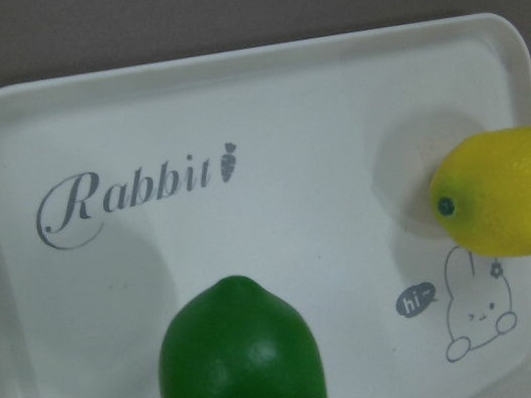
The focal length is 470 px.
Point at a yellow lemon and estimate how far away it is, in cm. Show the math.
Position in the image: (489, 195)
Endpoints: (480, 134), (480, 254)
Size in the image = 254 - 134 = 120 px
True size ≈ 5.8 cm
Distance from the camera = focal length * true size / size in the image = 470 * 5.8 / 120 = 22.7 cm
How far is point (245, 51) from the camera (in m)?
0.195
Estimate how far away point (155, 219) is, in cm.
19.3
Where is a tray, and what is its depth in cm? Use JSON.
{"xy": [290, 131], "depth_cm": 21.8}
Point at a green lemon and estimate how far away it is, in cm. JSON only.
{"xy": [240, 347], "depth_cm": 12.8}
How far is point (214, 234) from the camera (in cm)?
20.3
